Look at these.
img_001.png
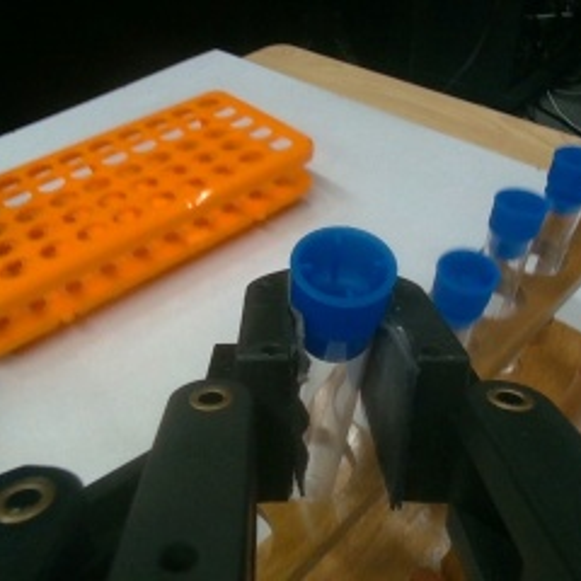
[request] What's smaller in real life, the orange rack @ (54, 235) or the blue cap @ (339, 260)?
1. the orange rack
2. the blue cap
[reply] 2
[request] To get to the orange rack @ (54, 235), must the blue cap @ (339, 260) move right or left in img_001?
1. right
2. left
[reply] 2
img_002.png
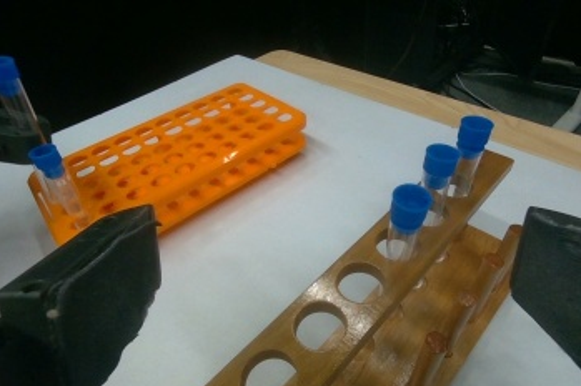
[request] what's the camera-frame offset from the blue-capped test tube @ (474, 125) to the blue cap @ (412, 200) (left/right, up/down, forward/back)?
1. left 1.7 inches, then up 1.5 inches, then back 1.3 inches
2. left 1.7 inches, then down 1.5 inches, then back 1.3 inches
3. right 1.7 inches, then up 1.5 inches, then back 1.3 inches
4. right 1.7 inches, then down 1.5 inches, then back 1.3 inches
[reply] 2
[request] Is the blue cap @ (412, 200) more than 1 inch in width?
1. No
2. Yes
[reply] 1
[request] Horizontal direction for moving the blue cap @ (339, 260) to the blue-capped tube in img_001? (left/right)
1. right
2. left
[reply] 1
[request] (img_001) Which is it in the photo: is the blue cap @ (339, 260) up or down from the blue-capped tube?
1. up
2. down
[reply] 2
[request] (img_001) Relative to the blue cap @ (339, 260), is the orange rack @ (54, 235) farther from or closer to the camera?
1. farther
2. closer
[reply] 1
